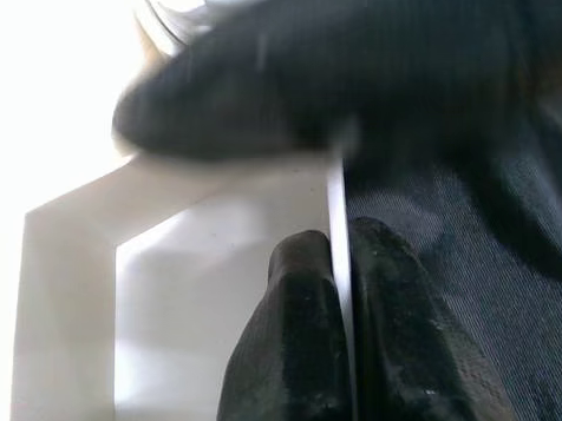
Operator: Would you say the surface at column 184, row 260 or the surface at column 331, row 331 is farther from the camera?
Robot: the surface at column 184, row 260
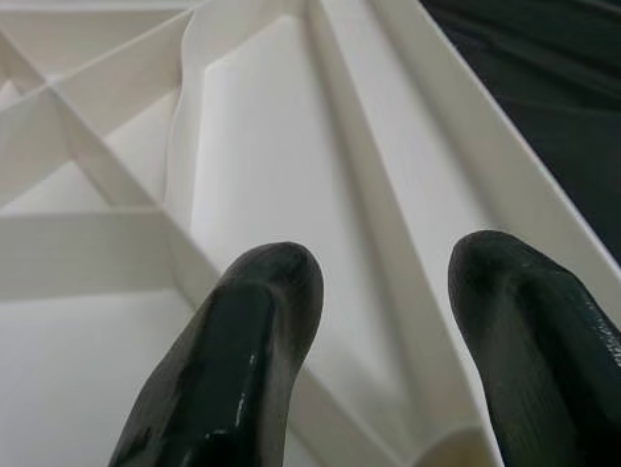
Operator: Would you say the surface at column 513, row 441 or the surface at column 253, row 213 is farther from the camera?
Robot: the surface at column 253, row 213
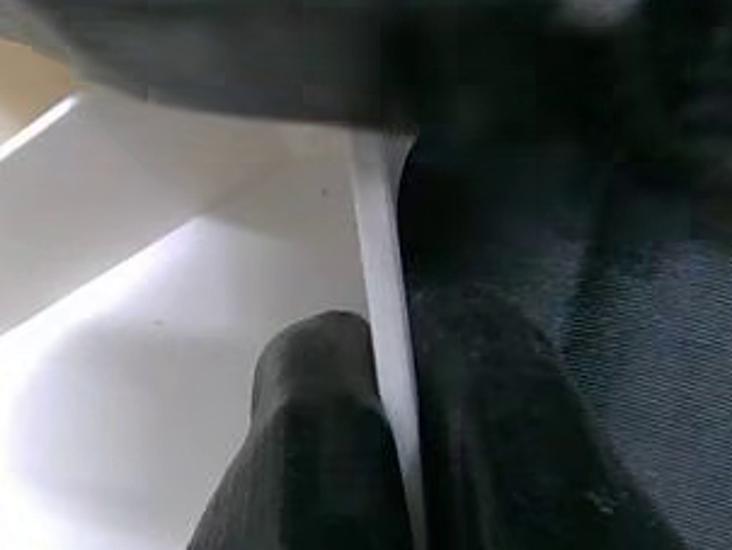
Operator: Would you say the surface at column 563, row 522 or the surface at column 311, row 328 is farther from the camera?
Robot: the surface at column 311, row 328
